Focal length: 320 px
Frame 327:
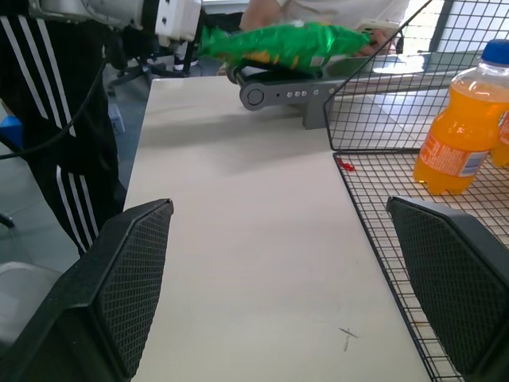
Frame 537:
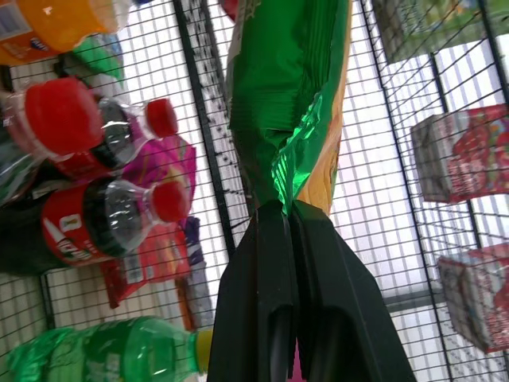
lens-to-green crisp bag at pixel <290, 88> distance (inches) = 3.9
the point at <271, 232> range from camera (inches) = 3.0
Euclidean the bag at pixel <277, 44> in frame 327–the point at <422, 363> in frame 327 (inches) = 13.6
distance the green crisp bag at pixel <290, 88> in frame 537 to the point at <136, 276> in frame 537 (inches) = 13.9
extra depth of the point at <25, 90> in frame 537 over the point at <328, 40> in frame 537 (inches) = 1.5
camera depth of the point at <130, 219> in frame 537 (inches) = 8.6
